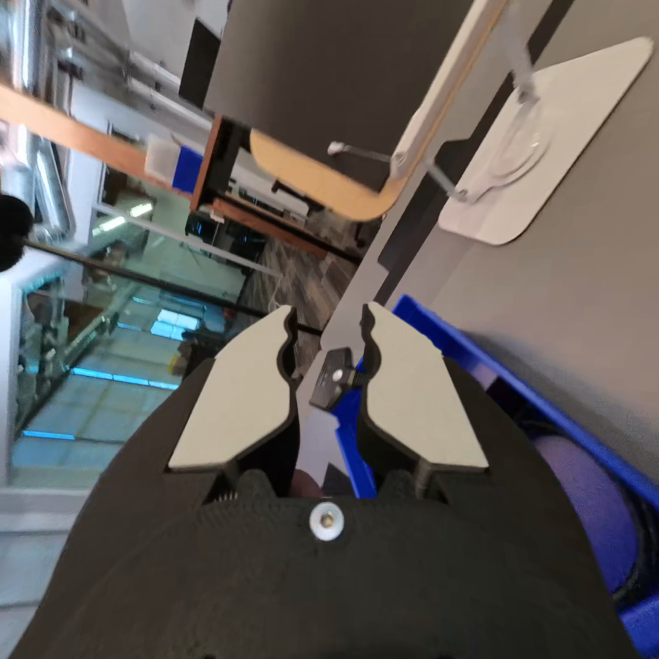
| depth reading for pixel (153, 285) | 1.6 m. |
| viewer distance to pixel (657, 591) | 0.2 m. |
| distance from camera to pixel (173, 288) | 1.6 m. |
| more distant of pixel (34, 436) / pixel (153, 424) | Pixel (34, 436). |
